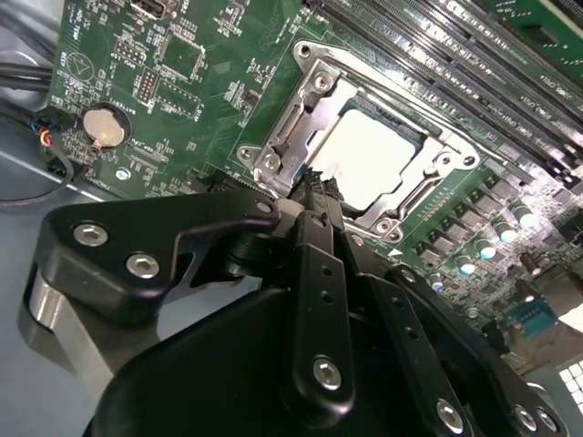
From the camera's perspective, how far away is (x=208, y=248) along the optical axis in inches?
3.77

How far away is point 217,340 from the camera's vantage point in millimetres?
68

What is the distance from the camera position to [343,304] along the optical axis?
83 millimetres

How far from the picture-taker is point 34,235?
0.163 metres

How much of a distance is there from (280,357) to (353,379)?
14mm

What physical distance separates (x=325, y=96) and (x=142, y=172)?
0.344ft

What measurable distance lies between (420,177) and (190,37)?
0.122m

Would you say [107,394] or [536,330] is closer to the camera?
[107,394]

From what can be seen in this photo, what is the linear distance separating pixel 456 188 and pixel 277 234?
0.380 feet

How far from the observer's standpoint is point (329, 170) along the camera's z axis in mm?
175

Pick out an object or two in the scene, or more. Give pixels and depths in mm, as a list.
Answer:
- pale square cpu [373,159]: 170 mm
- silver cpu cover [305,100]: 160 mm

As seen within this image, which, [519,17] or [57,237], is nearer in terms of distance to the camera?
[57,237]

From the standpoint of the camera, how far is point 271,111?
16.9 centimetres

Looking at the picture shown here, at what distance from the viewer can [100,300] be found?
6.6 cm

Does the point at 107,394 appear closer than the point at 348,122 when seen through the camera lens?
Yes

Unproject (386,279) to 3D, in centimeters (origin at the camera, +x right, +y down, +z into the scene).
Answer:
(3.1, 2.0, 11.5)

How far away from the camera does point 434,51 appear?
14.7cm

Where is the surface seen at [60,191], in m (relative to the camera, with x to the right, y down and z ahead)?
(-0.120, -0.013, 0.188)
